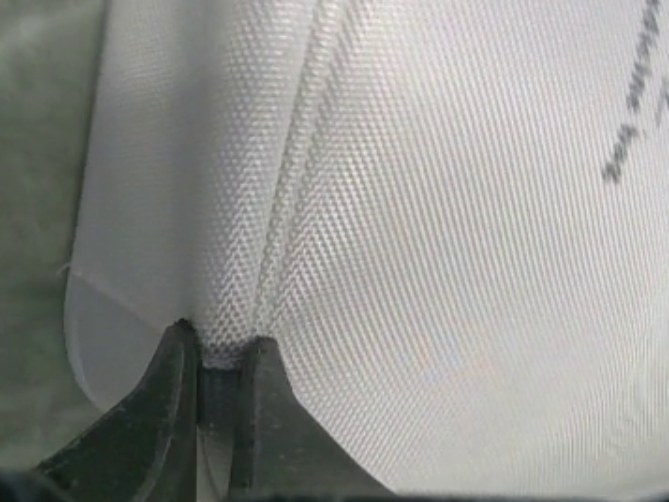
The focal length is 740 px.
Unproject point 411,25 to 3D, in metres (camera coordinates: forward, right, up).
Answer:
(0.146, 0.015, 0.044)

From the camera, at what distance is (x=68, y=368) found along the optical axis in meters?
0.210

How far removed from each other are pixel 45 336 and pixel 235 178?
0.105m

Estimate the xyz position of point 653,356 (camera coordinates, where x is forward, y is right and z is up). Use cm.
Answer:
(23.4, 9.7, -3.3)

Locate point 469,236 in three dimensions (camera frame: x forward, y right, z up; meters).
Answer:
(0.169, 0.030, 0.003)

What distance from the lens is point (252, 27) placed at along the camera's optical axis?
128 millimetres

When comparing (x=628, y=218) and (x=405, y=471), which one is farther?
(x=628, y=218)

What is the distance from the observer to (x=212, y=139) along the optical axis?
131mm

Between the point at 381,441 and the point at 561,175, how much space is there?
78 mm

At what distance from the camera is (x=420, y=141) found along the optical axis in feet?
0.503

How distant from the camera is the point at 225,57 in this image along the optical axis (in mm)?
130

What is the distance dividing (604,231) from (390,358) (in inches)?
2.97

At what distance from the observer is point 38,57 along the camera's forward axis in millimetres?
184

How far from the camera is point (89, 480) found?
73 millimetres

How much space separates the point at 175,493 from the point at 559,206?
0.140 metres

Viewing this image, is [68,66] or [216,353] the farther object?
[68,66]

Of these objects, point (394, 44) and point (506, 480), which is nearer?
point (394, 44)

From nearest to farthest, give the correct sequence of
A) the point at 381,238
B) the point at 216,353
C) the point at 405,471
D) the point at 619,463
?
the point at 216,353
the point at 381,238
the point at 405,471
the point at 619,463

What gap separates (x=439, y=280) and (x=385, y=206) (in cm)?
2.5

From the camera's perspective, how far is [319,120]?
136 mm

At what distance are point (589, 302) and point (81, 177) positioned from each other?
143mm

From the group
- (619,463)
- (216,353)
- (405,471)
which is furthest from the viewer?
(619,463)

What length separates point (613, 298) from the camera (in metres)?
0.212
